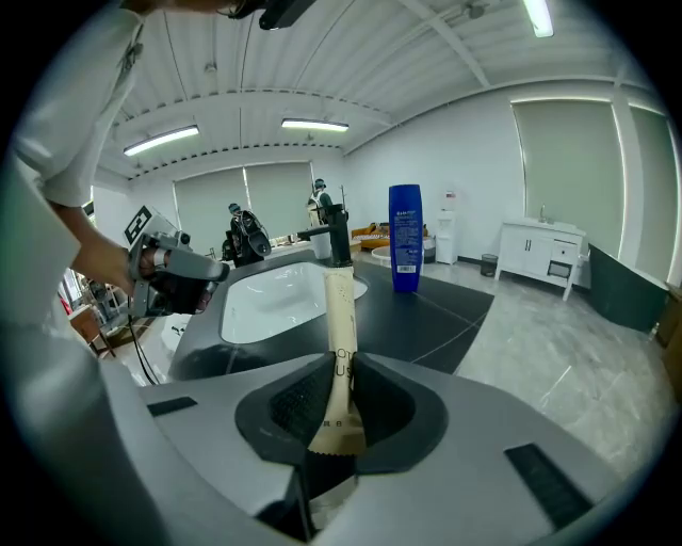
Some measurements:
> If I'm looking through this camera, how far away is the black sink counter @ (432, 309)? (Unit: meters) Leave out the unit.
0.22
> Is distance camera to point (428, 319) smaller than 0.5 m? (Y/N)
Y
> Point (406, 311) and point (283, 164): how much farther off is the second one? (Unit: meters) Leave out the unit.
3.32
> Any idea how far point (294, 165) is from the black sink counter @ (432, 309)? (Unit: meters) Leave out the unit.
4.77
